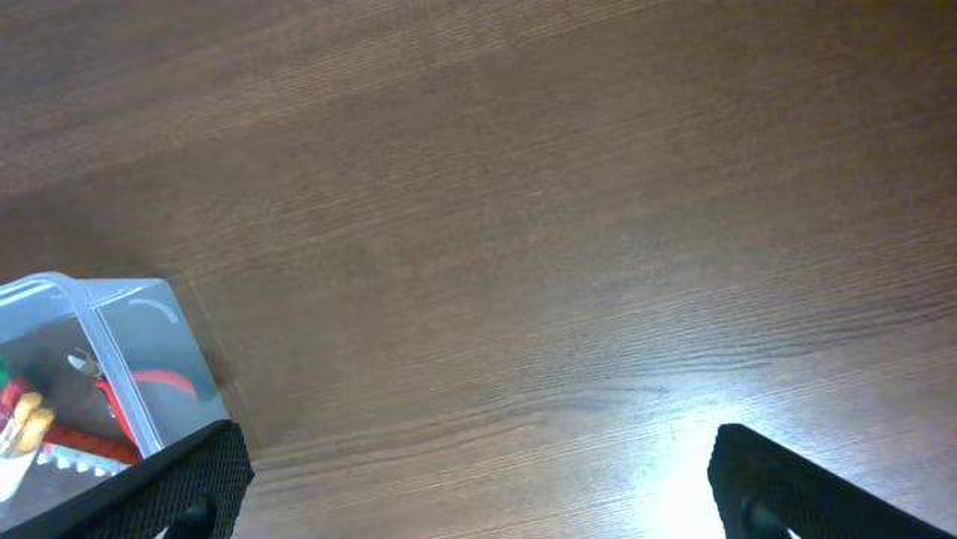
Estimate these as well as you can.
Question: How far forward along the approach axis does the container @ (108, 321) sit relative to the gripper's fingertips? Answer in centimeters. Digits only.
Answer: 16.9

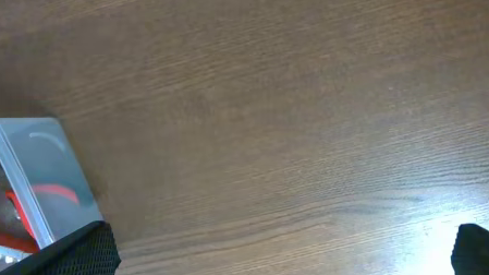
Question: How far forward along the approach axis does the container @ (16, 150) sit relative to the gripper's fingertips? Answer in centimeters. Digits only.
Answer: 16.8

